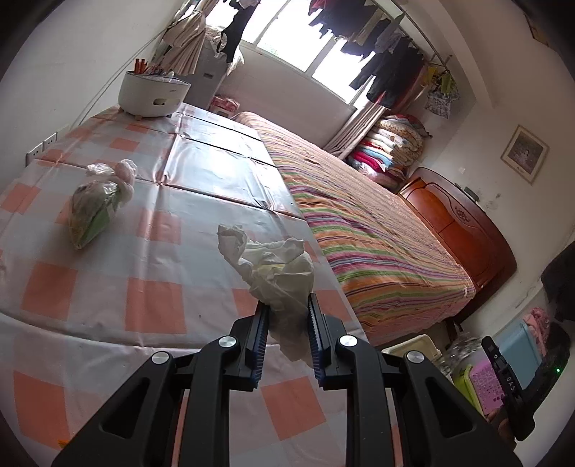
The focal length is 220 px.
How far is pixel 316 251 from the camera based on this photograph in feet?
1.292

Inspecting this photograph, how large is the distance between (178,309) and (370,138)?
3048mm

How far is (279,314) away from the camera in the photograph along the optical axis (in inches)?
4.25

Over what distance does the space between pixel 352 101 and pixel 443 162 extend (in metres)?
1.457

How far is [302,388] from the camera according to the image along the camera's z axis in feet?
0.603

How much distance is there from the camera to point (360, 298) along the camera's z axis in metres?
0.398

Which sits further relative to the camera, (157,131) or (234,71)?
(234,71)

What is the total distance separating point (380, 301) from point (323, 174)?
1.924ft

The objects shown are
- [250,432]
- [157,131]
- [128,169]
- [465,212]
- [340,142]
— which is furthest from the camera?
[340,142]

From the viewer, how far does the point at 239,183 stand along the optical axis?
432mm

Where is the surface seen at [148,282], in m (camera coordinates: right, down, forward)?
(-0.134, 0.037, 0.180)

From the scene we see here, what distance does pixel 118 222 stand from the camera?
0.659 ft

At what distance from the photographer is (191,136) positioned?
488 millimetres

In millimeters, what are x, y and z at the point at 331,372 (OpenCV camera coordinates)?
(15, 44, 66)

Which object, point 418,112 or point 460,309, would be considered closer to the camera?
point 460,309

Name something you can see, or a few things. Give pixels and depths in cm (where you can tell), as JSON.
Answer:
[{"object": "table", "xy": [151, 316], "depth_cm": 15.9}, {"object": "green-and-clear bag", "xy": [94, 207]}, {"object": "white tub", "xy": [153, 94], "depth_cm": 38.5}, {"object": "crumpled white tissue", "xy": [277, 273], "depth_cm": 11.0}]

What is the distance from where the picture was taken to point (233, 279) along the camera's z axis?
24.6cm

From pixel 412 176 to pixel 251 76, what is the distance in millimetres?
2283
